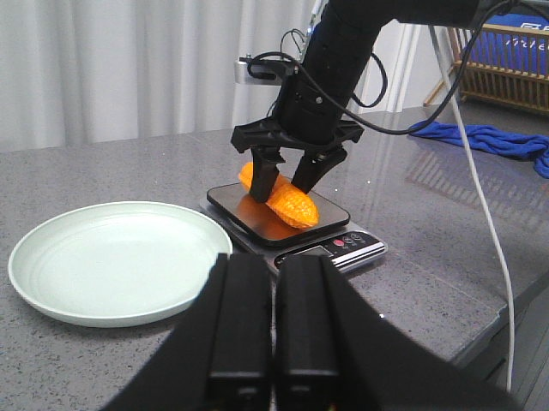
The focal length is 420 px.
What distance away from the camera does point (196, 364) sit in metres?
0.069

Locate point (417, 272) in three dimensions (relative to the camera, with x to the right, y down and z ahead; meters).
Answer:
(0.154, 0.094, 0.459)

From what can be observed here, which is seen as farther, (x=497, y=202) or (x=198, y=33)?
(x=198, y=33)

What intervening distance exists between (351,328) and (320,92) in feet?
1.065

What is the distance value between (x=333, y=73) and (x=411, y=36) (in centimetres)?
87.7

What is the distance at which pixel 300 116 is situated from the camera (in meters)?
0.398

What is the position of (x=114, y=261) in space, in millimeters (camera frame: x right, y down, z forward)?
(-158, 74, 416)

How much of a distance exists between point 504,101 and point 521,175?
2.185 feet

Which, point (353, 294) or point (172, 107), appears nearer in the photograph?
point (353, 294)

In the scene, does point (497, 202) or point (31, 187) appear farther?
point (497, 202)

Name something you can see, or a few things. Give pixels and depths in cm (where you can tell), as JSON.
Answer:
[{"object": "white cable", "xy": [480, 197]}, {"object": "corn", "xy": [287, 199], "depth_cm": 45.1}, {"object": "blue cloth", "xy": [480, 138], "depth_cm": 95.4}]

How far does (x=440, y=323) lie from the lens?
0.387 meters

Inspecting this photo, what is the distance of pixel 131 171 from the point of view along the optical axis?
641mm

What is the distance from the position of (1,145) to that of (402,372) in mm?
757

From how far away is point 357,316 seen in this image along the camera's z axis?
0.265 ft

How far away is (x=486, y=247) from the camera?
0.531m

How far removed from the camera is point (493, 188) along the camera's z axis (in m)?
0.724

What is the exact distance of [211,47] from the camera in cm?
80.5
